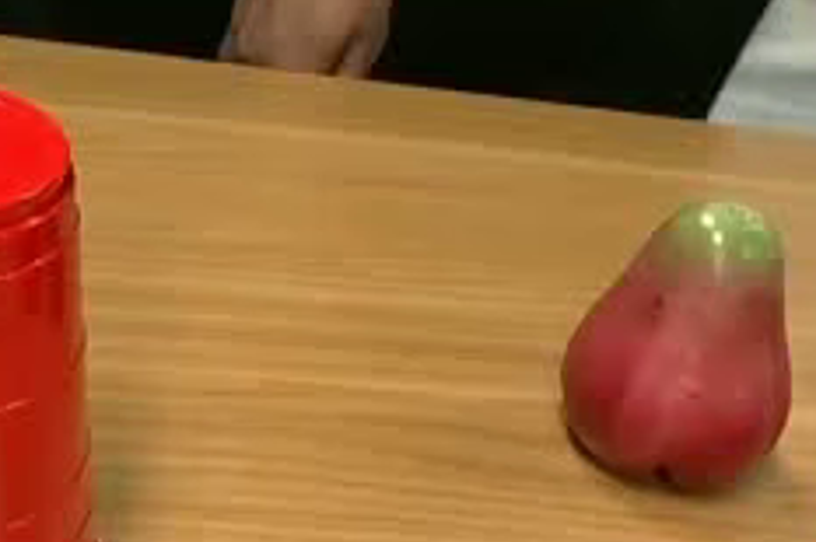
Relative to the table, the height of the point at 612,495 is 0.0cm.
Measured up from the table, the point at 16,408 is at 7.3cm.
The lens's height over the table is 22.9cm.
